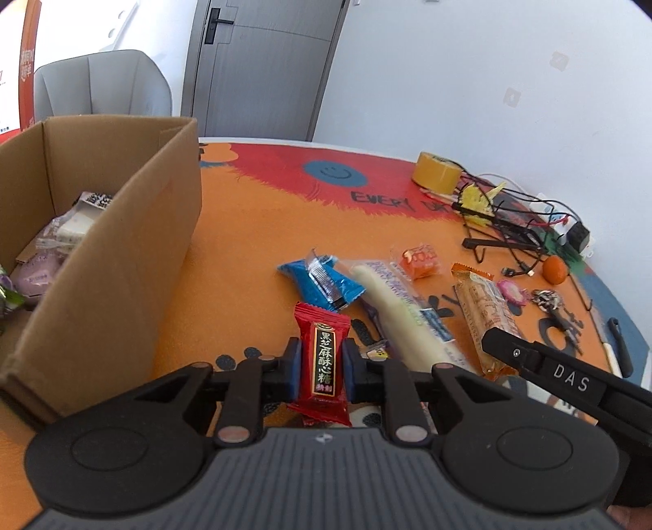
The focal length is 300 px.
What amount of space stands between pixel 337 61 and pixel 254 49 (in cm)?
49.6

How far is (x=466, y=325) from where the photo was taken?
0.235m

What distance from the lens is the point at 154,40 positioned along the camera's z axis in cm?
109.0

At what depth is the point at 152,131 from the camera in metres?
0.174

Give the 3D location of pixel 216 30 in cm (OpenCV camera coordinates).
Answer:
(-58.6, -134.1, 119.4)

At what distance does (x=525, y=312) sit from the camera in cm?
27.4

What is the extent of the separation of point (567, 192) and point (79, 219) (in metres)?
0.860

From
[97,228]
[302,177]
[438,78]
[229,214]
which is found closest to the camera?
[97,228]

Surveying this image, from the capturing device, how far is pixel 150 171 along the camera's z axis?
116mm

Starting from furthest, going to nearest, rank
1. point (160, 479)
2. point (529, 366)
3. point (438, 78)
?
point (438, 78), point (529, 366), point (160, 479)

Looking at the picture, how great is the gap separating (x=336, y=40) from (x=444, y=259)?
1.816 metres

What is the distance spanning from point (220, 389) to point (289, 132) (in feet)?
6.535

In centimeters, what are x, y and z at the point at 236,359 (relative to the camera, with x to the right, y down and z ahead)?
(-5.0, 5.0, 16.6)

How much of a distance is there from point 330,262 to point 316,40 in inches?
72.92

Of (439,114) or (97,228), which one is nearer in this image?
(97,228)

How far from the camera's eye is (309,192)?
1.145 feet

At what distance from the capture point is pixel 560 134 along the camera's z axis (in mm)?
517

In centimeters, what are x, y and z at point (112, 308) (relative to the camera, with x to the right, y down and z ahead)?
(-7.5, 1.2, 8.8)

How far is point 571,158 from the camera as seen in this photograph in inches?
19.93

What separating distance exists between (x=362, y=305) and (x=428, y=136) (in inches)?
38.03

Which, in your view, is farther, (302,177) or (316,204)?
(302,177)

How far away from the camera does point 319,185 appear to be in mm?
369

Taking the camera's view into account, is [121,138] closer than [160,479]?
No
